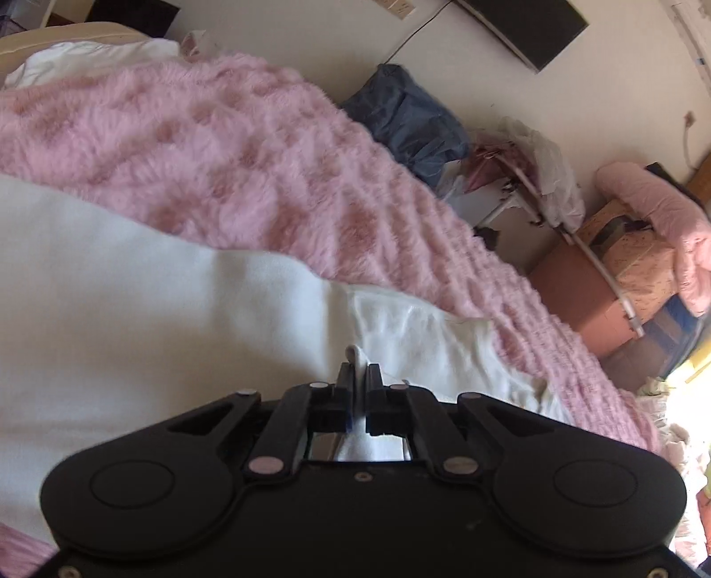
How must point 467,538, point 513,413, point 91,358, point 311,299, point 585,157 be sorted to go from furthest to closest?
point 585,157, point 311,299, point 91,358, point 513,413, point 467,538

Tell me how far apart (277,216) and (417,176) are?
3.895ft

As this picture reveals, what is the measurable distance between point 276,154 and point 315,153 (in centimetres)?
9.1

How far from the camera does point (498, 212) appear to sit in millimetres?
1409

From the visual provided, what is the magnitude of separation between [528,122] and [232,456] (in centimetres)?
170.6

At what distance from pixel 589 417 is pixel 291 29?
70.48 inches

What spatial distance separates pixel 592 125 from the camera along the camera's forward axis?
4.074 feet

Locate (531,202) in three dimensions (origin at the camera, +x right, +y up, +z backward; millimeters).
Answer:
(750, 390, -1326)

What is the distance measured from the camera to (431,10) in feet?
3.52

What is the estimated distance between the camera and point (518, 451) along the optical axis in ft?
0.20

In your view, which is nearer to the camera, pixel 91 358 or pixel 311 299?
pixel 91 358

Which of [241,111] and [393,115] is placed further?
[393,115]

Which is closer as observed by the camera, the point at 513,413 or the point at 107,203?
the point at 513,413

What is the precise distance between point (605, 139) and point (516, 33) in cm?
73.8

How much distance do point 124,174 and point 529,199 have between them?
149.9cm

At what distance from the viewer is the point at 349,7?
1.09m

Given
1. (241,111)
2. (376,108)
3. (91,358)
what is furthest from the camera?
(376,108)

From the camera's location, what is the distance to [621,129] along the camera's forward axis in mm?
1209

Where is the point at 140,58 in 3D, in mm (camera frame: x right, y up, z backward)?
(-338, 346, -316)

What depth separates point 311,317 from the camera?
227 millimetres

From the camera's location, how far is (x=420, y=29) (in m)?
1.14

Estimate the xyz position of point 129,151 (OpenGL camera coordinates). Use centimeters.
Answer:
(-17.2, 10.0, -18.0)

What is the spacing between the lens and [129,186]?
0.554 feet
